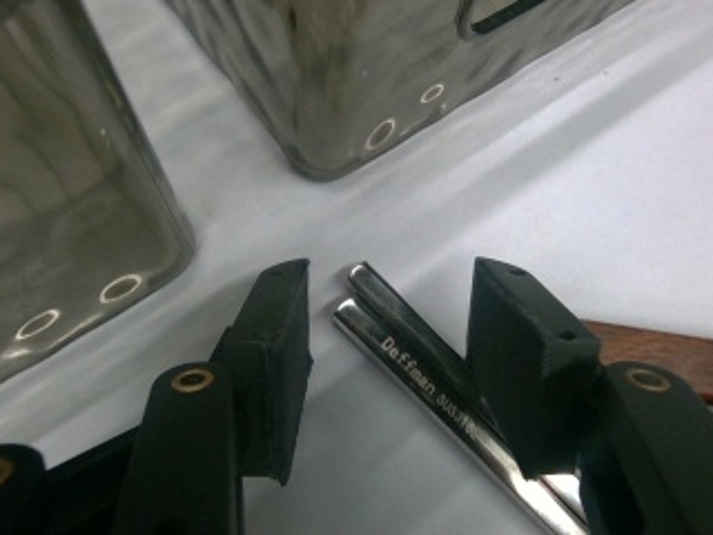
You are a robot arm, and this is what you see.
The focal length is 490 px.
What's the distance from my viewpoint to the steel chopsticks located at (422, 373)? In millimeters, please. 109 mm
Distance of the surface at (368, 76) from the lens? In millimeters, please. 94 mm
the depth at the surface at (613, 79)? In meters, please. 0.147 m
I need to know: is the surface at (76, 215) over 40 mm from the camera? Yes
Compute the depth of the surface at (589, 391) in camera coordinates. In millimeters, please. 69 mm
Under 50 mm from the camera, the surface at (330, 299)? No
